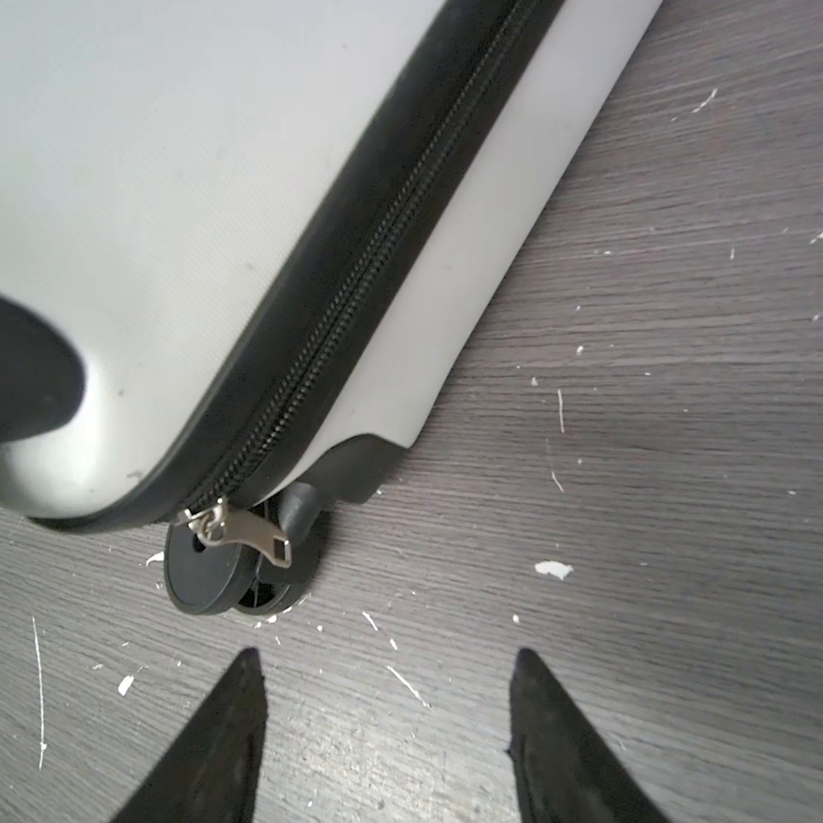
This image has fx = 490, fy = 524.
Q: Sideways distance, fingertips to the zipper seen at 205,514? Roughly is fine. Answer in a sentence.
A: Compared with the fingertips, the zipper seen at 205,514 sits off to the side by 5 centimeters to the left.
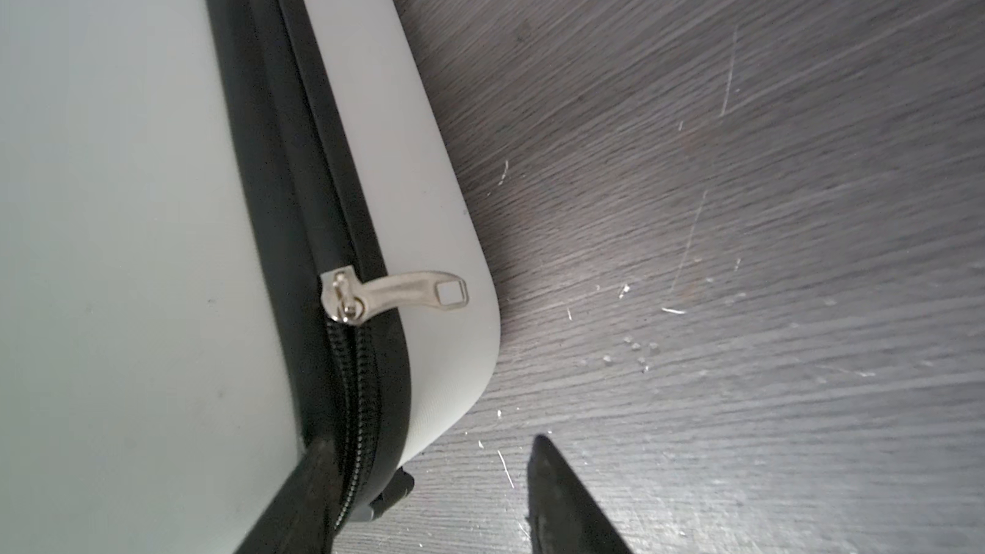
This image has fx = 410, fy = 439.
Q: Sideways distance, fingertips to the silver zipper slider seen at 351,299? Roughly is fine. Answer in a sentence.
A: Compared with the fingertips, the silver zipper slider seen at 351,299 sits off to the side by 2 centimeters to the left.
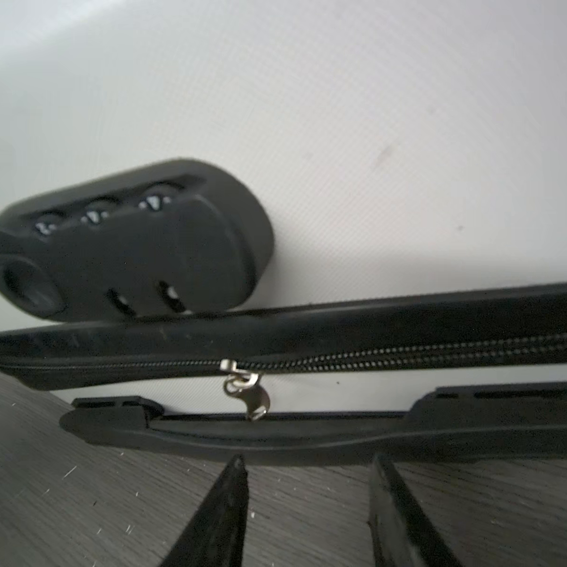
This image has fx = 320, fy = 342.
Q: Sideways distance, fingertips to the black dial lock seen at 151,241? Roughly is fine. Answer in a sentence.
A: Compared with the fingertips, the black dial lock seen at 151,241 sits off to the side by 4 centimeters to the left.
